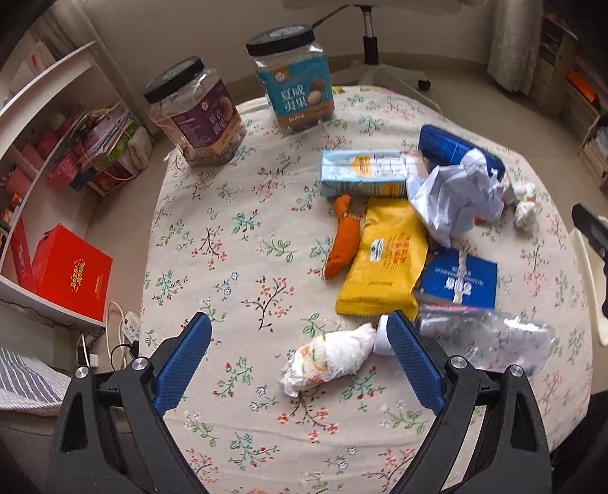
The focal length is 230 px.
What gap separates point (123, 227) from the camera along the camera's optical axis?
77.2 cm

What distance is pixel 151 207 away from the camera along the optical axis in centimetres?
77.0

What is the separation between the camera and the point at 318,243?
24.4 cm

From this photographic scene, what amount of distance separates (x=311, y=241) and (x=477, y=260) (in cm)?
17.5

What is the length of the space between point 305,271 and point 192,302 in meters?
0.14

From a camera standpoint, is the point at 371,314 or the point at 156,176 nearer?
the point at 371,314

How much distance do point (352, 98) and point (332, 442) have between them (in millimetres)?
479

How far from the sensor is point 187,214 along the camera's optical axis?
0.31 meters

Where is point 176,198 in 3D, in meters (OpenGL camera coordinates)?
(-0.190, 0.082, -0.323)

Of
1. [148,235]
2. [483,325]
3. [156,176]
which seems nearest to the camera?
[483,325]

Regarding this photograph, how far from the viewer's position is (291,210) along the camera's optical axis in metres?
0.27

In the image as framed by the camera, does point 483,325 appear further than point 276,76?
No

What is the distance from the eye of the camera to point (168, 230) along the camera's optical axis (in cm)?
30.4

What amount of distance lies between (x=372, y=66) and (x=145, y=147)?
106.5cm

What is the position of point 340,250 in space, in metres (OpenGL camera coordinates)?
(0.038, 0.001, -0.216)

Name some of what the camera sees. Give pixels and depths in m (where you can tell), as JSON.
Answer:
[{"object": "wadded tissue", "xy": [328, 359], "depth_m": 0.166}, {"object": "pale carton", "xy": [361, 173], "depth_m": 0.235}, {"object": "yellow wrapper", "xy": [385, 262], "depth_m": 0.199}, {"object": "flat blue packet", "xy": [463, 277], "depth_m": 0.177}, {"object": "crumpled paper", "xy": [454, 197], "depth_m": 0.173}, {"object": "red box", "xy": [72, 271]}]

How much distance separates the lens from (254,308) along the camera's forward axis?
22.8 cm

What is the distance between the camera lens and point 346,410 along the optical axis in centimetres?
16.8
